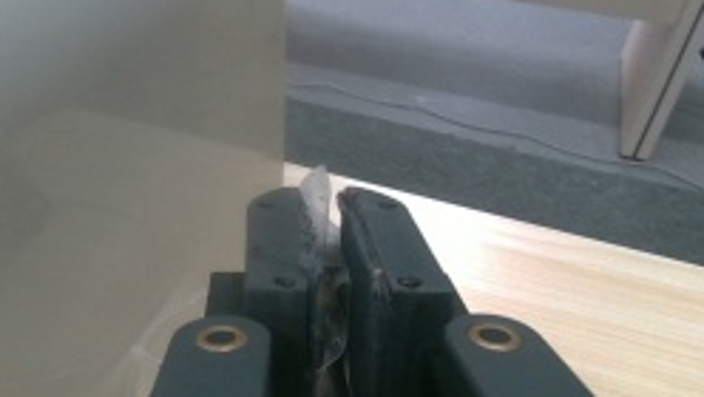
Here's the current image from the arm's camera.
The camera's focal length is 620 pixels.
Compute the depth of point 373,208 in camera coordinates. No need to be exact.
0.10 meters
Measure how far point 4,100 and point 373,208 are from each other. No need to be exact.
0.06 meters
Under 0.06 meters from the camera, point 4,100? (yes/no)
no
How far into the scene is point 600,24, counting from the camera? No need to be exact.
2.02 meters
